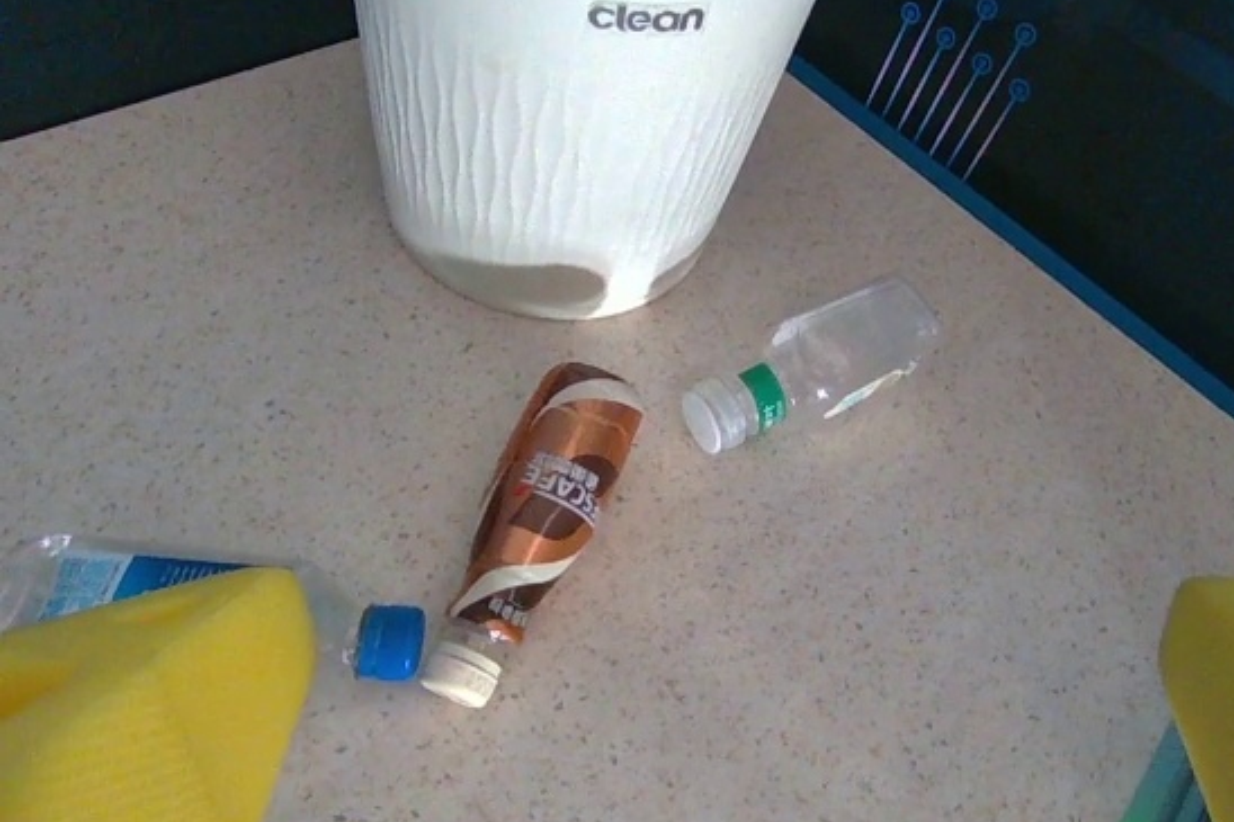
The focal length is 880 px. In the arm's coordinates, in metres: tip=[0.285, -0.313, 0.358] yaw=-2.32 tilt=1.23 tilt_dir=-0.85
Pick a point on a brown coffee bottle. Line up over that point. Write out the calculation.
Brown coffee bottle: pixel (543, 492)
Where the gripper would land: below the image
Gap right in the image ≈ -0.014 m
Gap up in the image ≈ 0.171 m
Image right, in the arm's axes = (cos(yaw), sin(yaw)) = (cos(-2.32), sin(-2.32)) = (-0.681, -0.732)
Image up, in the arm's axes = (-sin(yaw), cos(yaw)) = (0.732, -0.681)
Move = gap right * image right + gap up * image up = -0.014 * (-0.681, -0.732) + 0.171 * (0.732, -0.681) = (0.135, -0.106) m
New position = tip + move = (0.285, -0.313) + (0.135, -0.106) = (0.420, -0.419) m
Length of the move = sqrt(0.135^2 + (-0.106)^2) = 0.172 m
Lined up before moving (within 0.02 m)? 0.172 >= 0.02, so no
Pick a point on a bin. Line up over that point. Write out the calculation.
Bin: pixel (591, 57)
Where the gripper would land: below the image
Gap right in the image ≈ -0.030 m
Gap up in the image ≈ 0.292 m
Image right, in the arm's axes = (cos(yaw), sin(yaw)) = (cos(-2.32), sin(-2.32)) = (-0.681, -0.732)
Image up, in the arm's axes = (-sin(yaw), cos(yaw)) = (0.732, -0.681)
Move = gap right * image right + gap up * image up = -0.030 * (-0.681, -0.732) + 0.292 * (0.732, -0.681) = (0.234, -0.177) m
New position = tip + move = (0.285, -0.313) + (0.234, -0.177) = (0.519, -0.490) m
Length of the move = sqrt(0.234^2 + (-0.177)^2) = 0.293 m
Lined up before moving (within 0.02 m)? 0.293 >= 0.02, so no
